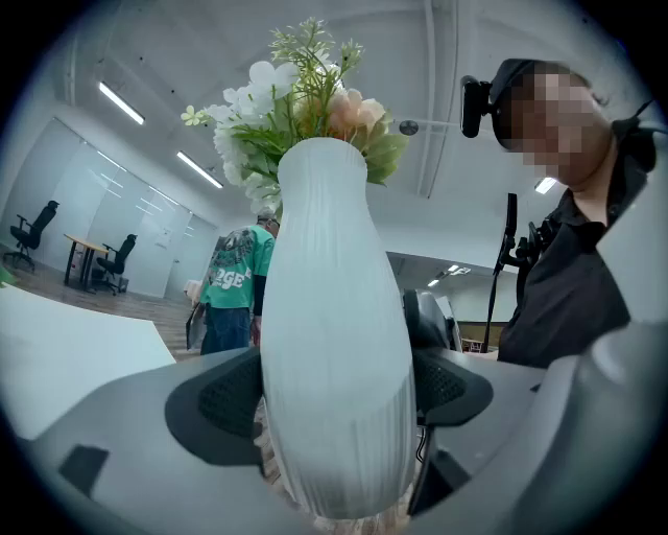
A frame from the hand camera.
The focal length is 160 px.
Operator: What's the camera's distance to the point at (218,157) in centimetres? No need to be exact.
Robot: 277 centimetres.
